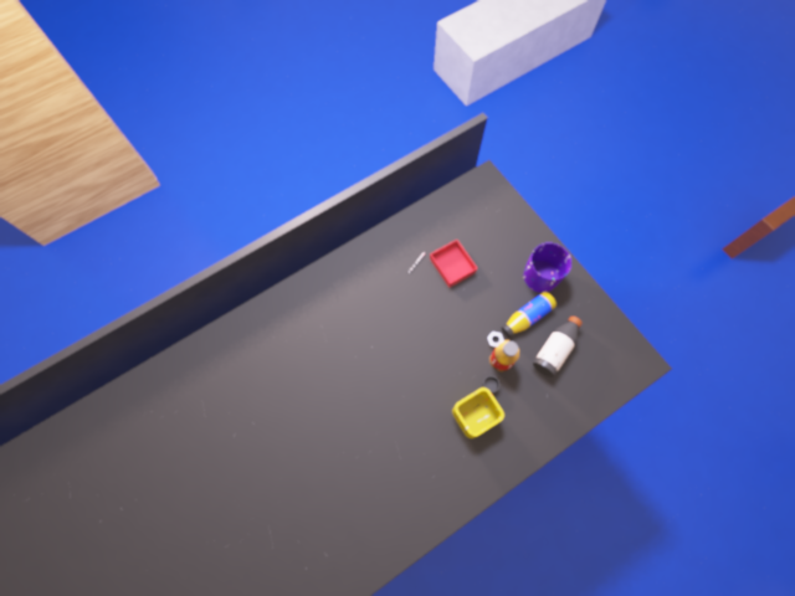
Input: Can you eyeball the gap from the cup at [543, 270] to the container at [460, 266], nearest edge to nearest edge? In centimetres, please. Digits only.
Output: 11.5
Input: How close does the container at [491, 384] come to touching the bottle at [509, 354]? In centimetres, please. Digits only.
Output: 2.1
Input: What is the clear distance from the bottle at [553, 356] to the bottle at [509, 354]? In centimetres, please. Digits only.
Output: 4.2
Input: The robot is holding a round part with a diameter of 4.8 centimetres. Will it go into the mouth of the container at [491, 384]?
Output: No
